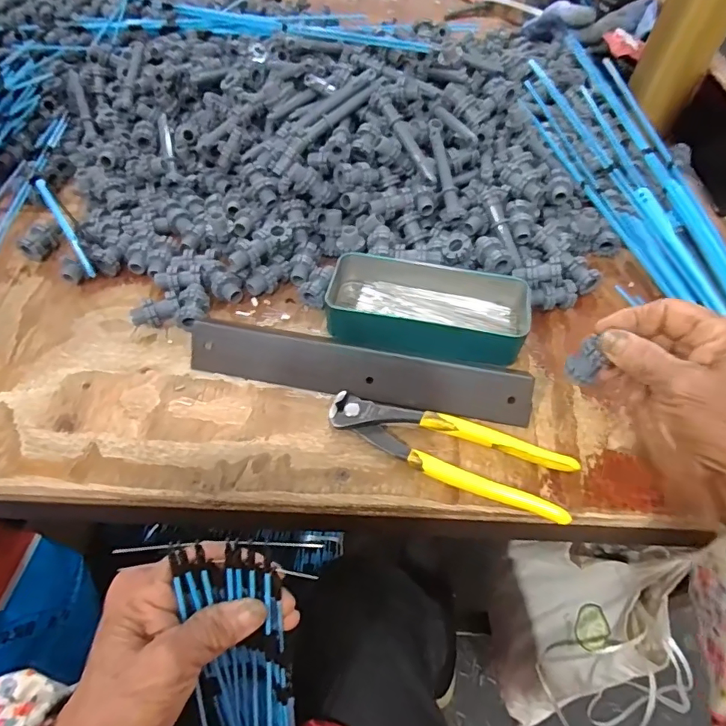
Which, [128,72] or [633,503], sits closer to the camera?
[633,503]

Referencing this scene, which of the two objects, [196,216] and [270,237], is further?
[196,216]

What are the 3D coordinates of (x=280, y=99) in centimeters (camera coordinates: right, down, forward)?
(-7.9, -25.2, 46.2)

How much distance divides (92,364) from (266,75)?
344mm

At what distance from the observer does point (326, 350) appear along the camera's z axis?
345 mm

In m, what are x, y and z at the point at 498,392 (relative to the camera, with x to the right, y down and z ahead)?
(0.097, 0.021, 0.341)

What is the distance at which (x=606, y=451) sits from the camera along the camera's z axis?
32.8 cm

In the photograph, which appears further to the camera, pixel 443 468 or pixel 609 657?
pixel 609 657

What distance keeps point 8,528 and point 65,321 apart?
1.323 feet

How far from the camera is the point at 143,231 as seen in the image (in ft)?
1.411

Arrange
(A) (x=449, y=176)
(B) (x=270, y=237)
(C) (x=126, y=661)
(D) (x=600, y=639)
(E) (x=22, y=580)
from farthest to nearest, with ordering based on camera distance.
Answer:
(E) (x=22, y=580) → (D) (x=600, y=639) → (A) (x=449, y=176) → (B) (x=270, y=237) → (C) (x=126, y=661)

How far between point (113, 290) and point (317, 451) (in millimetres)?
235

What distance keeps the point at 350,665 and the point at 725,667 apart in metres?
0.242

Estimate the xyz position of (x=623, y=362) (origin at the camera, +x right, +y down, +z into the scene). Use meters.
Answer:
(0.156, 0.000, 0.286)

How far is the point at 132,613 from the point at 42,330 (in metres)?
0.254

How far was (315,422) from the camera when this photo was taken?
33.8cm

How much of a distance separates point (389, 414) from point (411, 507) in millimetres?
63

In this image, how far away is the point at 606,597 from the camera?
530mm

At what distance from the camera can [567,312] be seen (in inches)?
15.99

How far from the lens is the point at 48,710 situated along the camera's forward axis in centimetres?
22.6

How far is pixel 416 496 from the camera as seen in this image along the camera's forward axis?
1.007 feet

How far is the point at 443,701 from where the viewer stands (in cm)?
70.6

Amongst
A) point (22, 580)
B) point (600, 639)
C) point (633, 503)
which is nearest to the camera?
point (633, 503)
